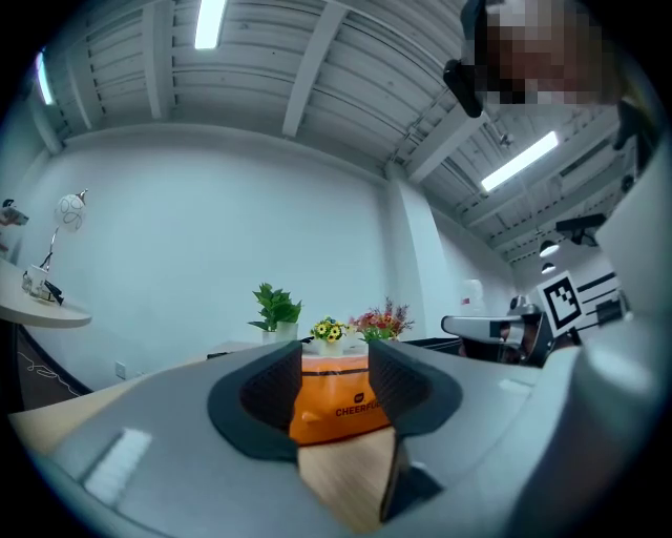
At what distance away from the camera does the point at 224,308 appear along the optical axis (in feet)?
2.869

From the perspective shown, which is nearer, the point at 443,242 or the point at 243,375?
the point at 243,375

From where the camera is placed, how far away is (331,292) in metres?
1.197

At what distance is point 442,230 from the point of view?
2.199 metres

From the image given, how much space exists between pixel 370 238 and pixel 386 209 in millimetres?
557

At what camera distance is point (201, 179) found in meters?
1.003

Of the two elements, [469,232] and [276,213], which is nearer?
[276,213]

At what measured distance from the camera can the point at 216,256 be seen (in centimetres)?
93.8

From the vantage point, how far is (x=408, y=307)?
128.3 cm

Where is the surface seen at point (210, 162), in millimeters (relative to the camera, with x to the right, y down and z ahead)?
(-1158, -952, 1070)

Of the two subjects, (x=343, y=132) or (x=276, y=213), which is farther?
(x=343, y=132)

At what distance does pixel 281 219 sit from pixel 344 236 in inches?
22.25

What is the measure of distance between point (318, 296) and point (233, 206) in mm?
975

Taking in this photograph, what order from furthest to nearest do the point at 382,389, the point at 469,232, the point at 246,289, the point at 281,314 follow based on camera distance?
the point at 469,232
the point at 246,289
the point at 281,314
the point at 382,389

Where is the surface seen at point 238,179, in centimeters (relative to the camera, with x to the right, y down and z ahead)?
(-85.0, -75.6, 115.2)

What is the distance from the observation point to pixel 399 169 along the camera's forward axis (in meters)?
1.892

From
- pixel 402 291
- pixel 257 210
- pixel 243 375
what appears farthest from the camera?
pixel 402 291

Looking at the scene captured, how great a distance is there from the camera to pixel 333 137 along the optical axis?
1.700 metres

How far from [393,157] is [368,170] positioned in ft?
1.777

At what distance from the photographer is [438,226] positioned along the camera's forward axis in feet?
7.146

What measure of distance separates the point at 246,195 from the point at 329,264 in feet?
2.940

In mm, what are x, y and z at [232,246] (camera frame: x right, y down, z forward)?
(-738, -137, 1004)

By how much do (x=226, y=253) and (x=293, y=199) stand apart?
2.380 ft
